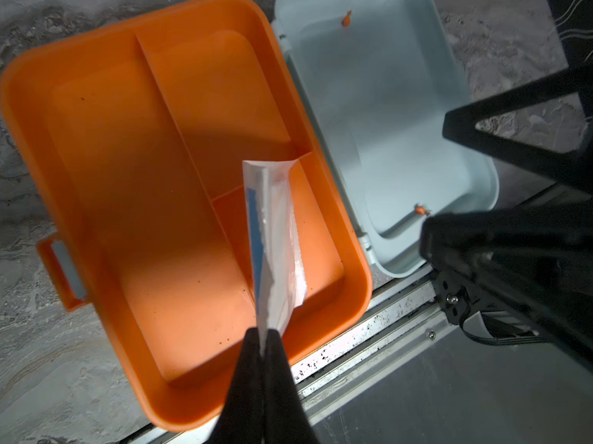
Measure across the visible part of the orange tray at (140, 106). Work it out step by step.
Actual size ≈ 15.8 cm
Opposite edges: (71, 257), (318, 144)
Apparent size = √((318 − 71)² + (257 − 144)²) = 272 px
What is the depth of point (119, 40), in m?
0.154
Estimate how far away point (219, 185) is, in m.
0.182
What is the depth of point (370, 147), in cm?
21.7
